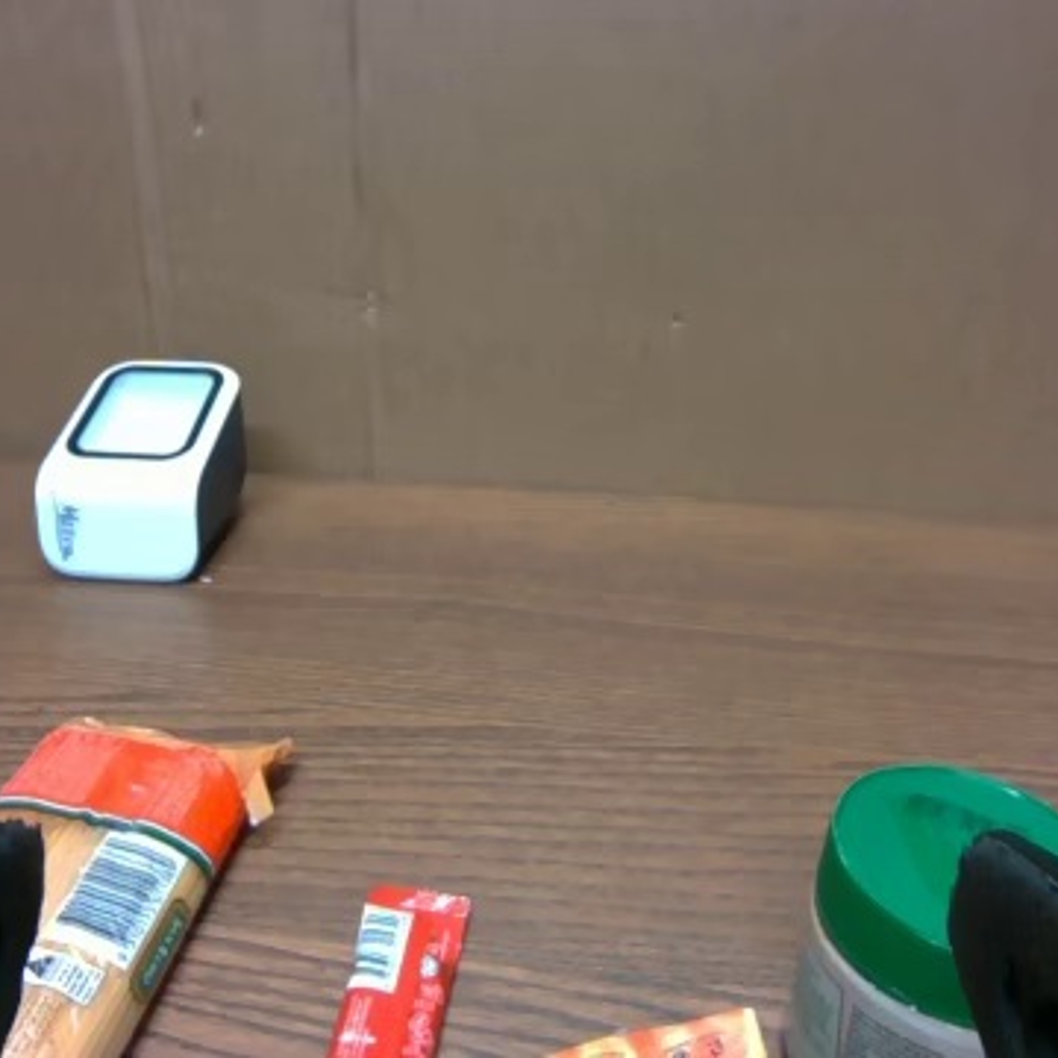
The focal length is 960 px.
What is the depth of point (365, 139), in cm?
55.7
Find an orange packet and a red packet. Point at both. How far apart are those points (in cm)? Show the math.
Orange packet: at (139, 797), depth ~ 32.0 cm
Red packet: at (412, 924), depth ~ 30.3 cm
Gap across the image ~ 10.0 cm
Depth gap = 32.0 - 30.3 = 1.7 cm
Total distance = sqrt(gap across the image**2 + depth gap**2) = sqrt(10.0**2 + 1.7**2) = 10.1 cm
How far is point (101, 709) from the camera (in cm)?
41.6
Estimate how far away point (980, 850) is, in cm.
9.1
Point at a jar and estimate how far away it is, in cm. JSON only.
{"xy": [877, 1009], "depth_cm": 22.4}
